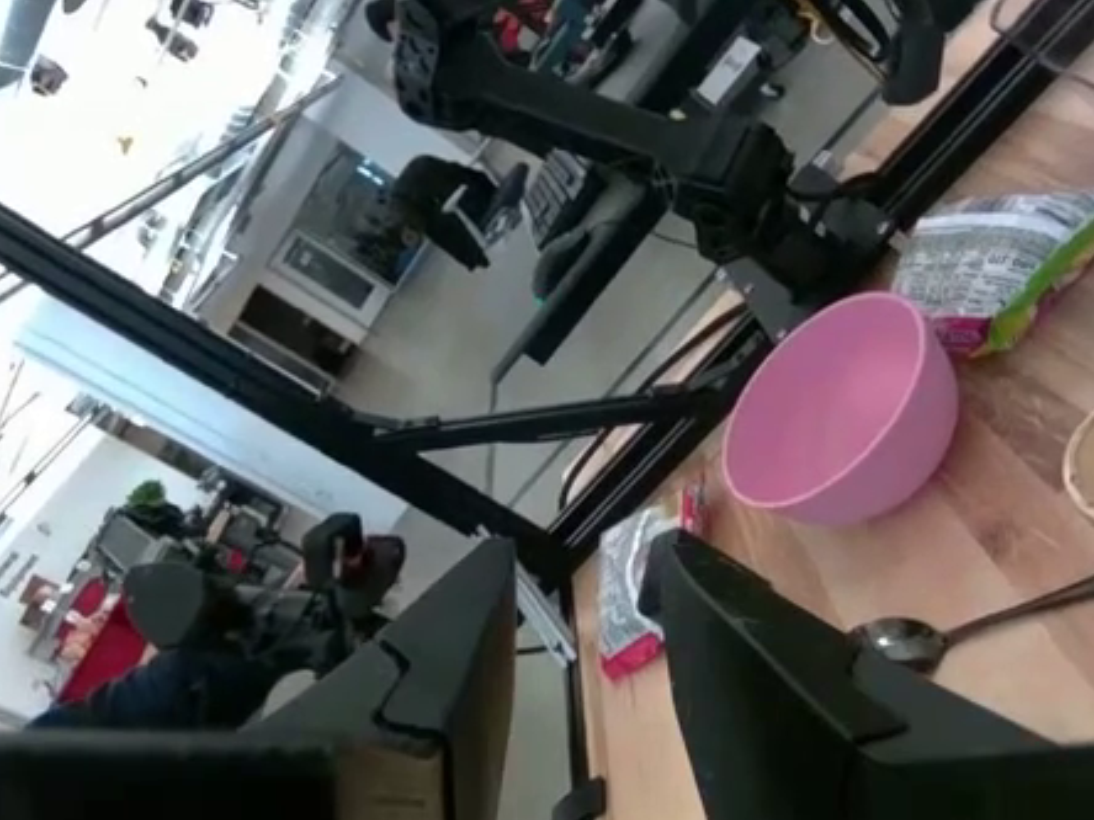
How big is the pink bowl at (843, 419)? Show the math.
Physical size ~ 14.2 cm
Edges: (759, 506), (933, 332)
Size in pixels = sqrt((933 - 759)**2 + (506 - 332)**2) = 246 px
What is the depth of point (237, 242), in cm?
466.3
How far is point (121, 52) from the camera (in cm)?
377.1
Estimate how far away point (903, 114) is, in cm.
71.7
